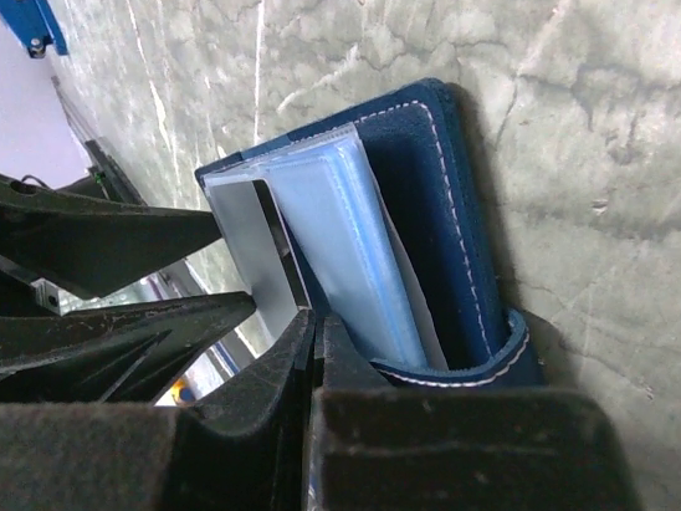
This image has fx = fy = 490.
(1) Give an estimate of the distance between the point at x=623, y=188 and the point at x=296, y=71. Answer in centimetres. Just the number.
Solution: 8
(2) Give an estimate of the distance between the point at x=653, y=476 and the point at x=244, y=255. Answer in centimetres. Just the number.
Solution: 15
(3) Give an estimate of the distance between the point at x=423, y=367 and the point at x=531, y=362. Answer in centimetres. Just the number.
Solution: 2
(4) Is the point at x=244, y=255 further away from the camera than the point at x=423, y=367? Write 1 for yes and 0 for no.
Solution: 1
